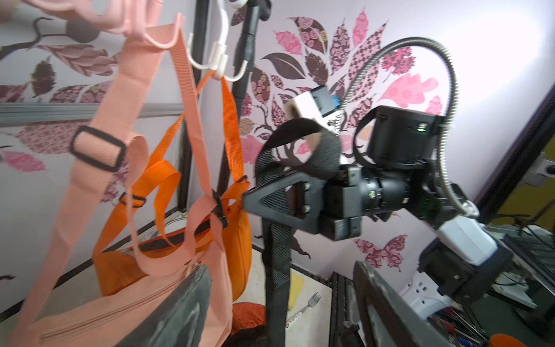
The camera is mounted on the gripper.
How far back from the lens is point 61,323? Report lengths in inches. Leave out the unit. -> 9
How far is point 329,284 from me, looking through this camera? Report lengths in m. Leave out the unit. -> 0.78
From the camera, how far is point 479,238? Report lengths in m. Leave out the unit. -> 0.31
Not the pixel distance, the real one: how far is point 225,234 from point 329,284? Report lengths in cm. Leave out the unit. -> 61
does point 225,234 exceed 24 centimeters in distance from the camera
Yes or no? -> yes
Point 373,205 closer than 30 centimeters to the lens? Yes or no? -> yes
